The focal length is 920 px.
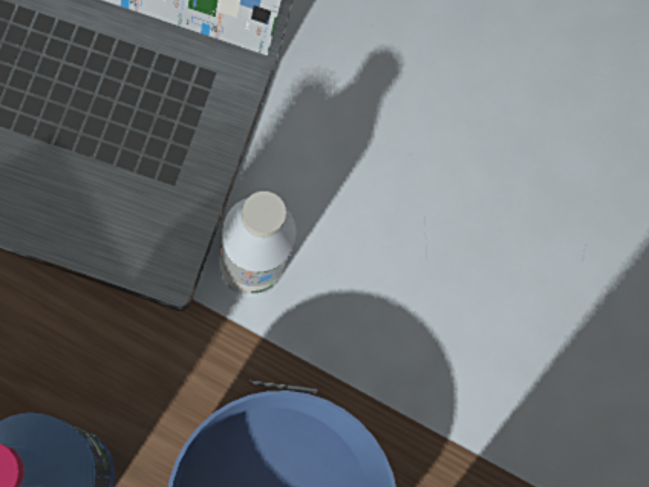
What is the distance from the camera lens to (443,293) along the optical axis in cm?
81.8

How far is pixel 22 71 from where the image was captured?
80.3 cm

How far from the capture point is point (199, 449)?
0.752 metres

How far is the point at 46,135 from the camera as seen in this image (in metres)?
0.792

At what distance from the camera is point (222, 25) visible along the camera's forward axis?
81.2 cm

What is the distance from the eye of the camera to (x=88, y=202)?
30.82 inches

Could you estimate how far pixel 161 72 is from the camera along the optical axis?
0.821 metres
